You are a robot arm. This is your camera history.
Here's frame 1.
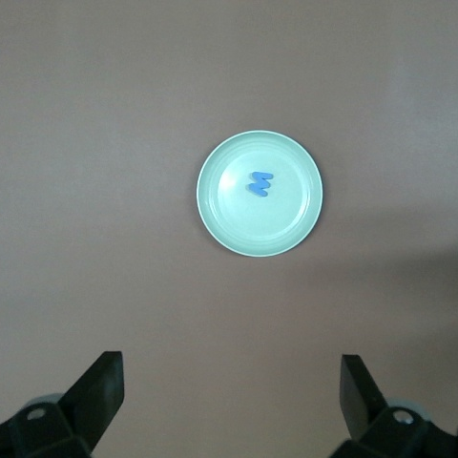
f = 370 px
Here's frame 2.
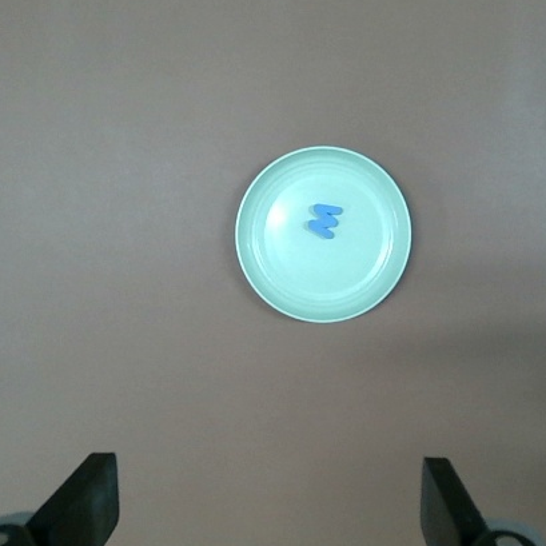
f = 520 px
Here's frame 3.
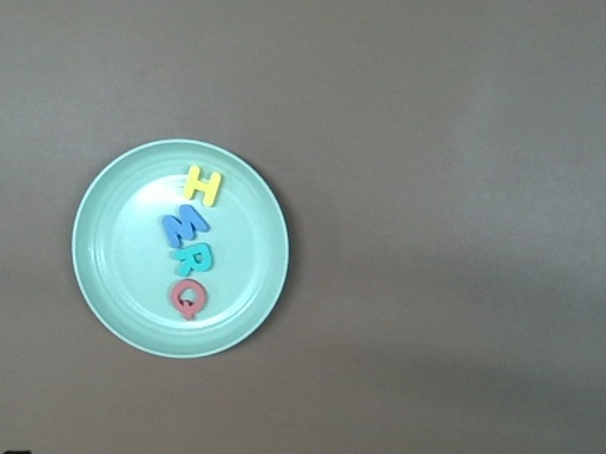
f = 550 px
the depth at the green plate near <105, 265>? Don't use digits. Twenty inches.
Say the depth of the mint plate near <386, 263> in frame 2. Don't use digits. Twenty-four inches.
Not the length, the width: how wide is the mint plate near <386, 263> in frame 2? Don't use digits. Eight inches.
